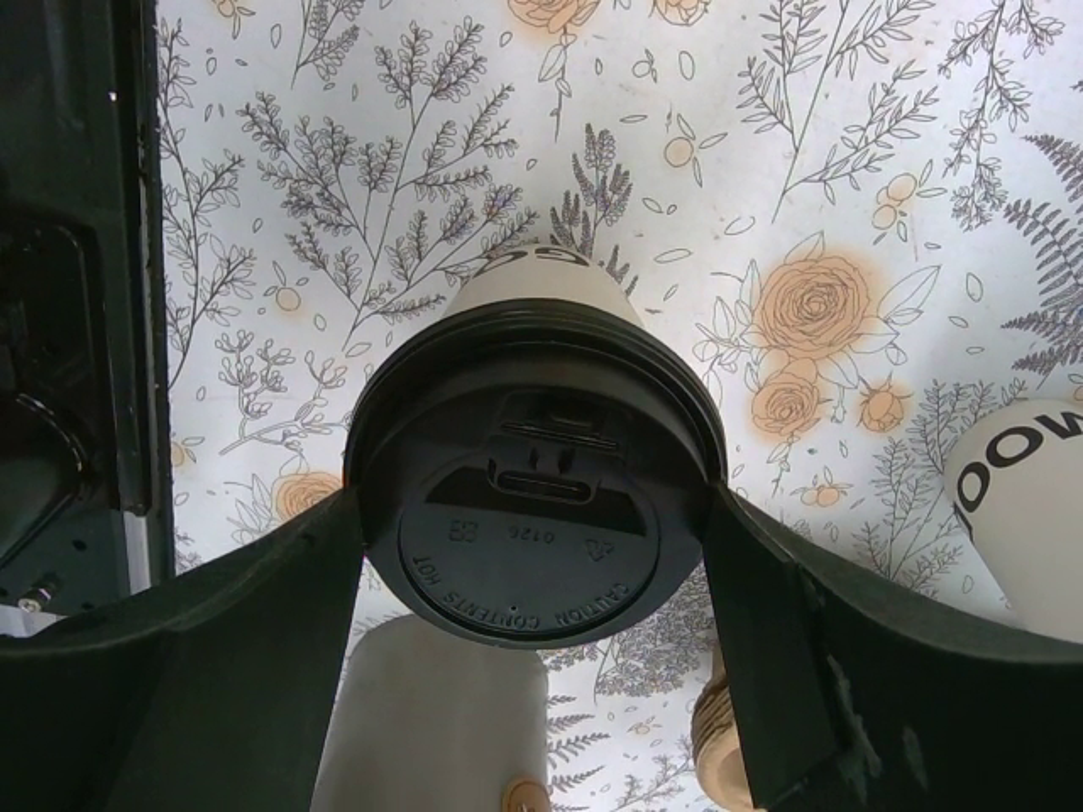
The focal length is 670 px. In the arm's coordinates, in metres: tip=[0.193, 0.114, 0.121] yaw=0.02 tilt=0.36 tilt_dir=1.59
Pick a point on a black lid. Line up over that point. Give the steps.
Black lid: pixel (535, 444)
Going straight down, the gripper lands at: (535, 498)
Gap right in the image ≈ 0.000 m
Gap up in the image ≈ 0.020 m
Image right, in the arm's axes = (cos(yaw), sin(yaw)) = (cos(0.02), sin(0.02)) = (1.000, 0.020)
Image up, in the arm's axes = (-sin(yaw), cos(yaw)) = (-0.020, 1.000)
Move = gap right × image right + gap up × image up = 0.000 × (1.000, 0.020) + 0.020 × (-0.020, 1.000) = (0.000, 0.020) m
Goal = tip + move = (0.193, 0.114) + (0.000, 0.020) = (0.193, 0.134) m
Distance to move = √(0.000² + 0.020²) = 0.02000 m
Already lined up (within 0.02 m)? 0.02000 ≥ 0.02, so no
